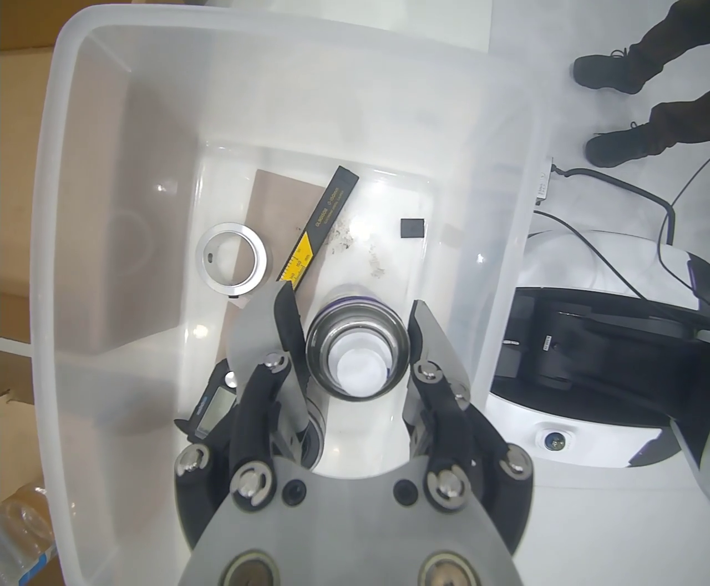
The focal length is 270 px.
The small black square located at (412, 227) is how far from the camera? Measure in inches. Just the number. 7.5
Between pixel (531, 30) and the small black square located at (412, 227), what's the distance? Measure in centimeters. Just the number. 118.7
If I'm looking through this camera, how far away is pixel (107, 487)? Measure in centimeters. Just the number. 14.2
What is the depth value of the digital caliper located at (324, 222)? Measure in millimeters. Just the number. 185
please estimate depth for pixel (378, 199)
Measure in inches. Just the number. 7.5
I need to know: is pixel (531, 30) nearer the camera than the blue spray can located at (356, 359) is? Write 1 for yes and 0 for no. 0
